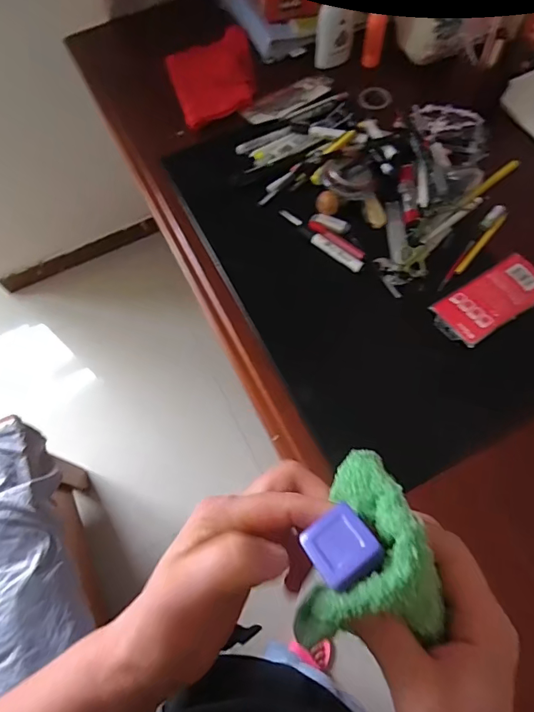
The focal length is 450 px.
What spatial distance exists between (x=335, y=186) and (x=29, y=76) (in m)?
1.131

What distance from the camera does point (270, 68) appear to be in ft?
2.915

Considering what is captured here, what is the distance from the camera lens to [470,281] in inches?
25.92

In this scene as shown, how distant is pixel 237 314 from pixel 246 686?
1.460 feet

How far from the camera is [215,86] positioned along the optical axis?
2.763ft

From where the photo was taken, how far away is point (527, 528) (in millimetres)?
545

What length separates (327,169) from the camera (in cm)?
74.1

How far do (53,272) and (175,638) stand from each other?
1.692 metres

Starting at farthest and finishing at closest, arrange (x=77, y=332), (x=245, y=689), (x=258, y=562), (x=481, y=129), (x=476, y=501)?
(x=77, y=332), (x=481, y=129), (x=476, y=501), (x=245, y=689), (x=258, y=562)

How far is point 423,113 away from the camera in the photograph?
0.780m

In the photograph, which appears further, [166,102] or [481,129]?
[166,102]

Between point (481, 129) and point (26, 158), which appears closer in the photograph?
point (481, 129)

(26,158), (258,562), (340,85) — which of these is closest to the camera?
(258,562)

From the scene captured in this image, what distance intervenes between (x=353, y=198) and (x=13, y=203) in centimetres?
140.2

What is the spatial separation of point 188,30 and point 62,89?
599 millimetres

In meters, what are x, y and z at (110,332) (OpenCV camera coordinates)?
(-0.663, -0.101, 1.907)

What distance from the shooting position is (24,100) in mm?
1351

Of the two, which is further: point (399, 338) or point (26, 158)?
point (26, 158)

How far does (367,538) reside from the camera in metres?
0.198

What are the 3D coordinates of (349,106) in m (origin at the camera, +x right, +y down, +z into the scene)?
(0.148, -0.448, 0.810)

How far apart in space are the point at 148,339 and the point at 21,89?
0.978m

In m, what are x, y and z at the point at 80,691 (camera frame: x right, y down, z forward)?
(-0.088, 0.158, 0.213)

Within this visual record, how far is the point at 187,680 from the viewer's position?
22.5 centimetres
